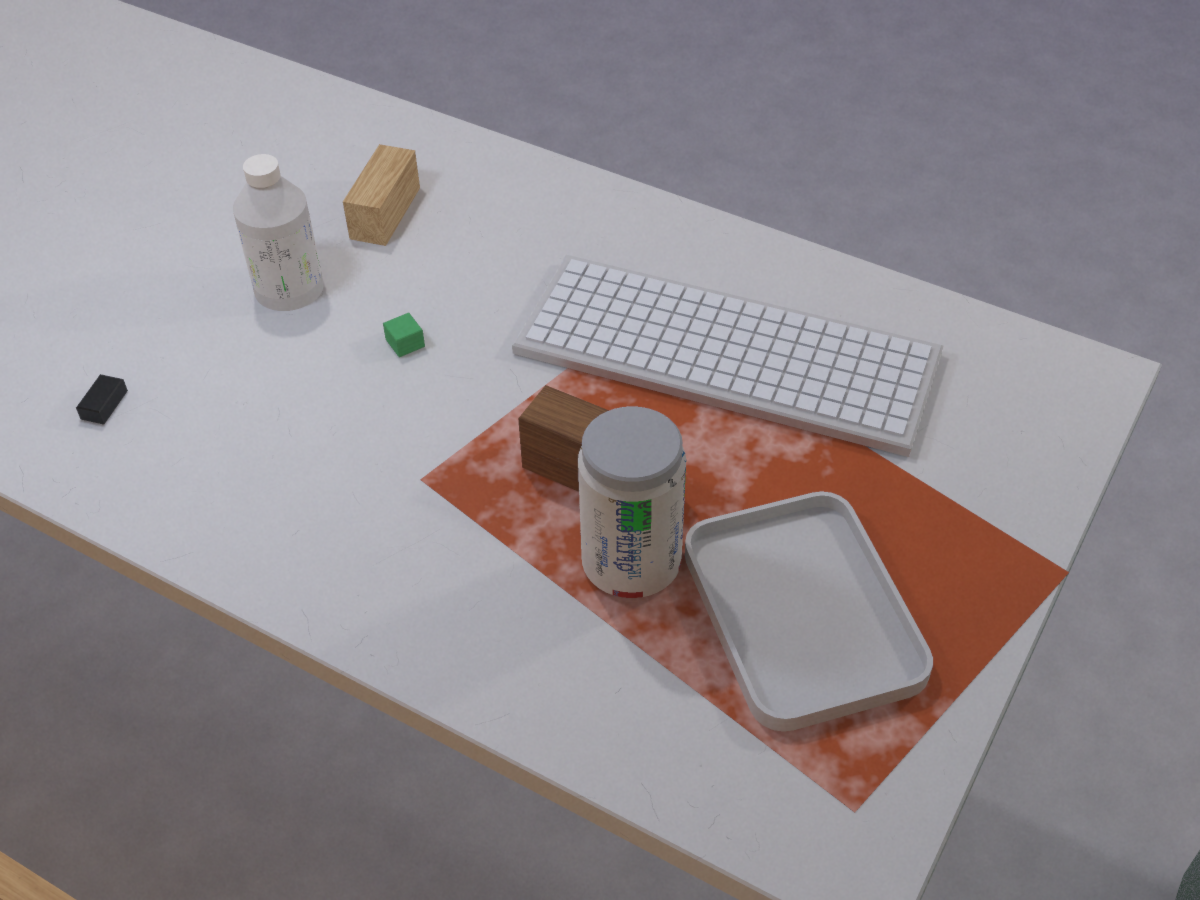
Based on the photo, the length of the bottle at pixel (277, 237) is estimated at 0.15 metres.
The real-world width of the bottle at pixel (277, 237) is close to 0.06 metres.
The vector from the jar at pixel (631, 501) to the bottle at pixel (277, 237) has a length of 0.45 metres.
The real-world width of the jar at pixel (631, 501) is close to 0.07 metres.
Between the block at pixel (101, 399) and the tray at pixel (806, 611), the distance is 0.62 metres.
